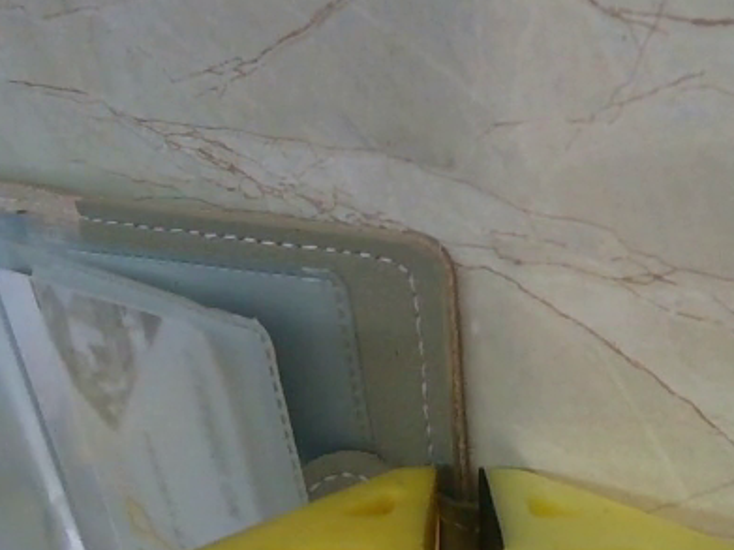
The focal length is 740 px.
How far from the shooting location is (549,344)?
0.08 m

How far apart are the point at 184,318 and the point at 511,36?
0.05m

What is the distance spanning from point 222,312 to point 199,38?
0.111 ft

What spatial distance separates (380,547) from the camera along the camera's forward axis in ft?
0.24

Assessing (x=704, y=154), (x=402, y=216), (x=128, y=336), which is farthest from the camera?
(x=128, y=336)

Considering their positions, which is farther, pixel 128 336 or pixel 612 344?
pixel 128 336

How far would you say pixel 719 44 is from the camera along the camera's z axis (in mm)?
59

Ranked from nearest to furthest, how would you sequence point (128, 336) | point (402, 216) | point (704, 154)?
point (704, 154) → point (402, 216) → point (128, 336)

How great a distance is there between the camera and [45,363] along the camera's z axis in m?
0.12

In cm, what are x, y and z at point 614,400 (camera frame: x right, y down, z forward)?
(2.7, 1.4, 7.9)

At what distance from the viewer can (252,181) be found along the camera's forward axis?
3.79 inches

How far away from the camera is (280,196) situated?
95 mm

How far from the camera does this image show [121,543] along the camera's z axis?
13.3 centimetres

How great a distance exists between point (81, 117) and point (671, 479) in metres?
0.09

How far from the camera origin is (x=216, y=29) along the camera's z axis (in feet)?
0.29

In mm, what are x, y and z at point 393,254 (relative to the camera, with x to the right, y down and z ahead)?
(3, -2, 87)

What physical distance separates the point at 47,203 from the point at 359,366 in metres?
0.06

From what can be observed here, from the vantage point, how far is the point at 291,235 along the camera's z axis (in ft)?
0.31

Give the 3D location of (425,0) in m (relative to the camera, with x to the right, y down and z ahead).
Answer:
(0.006, -0.028, 0.073)

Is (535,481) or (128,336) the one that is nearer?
(535,481)

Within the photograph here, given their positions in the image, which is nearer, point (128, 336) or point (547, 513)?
point (547, 513)

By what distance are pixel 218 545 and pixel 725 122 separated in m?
0.06

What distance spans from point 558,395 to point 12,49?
0.09m
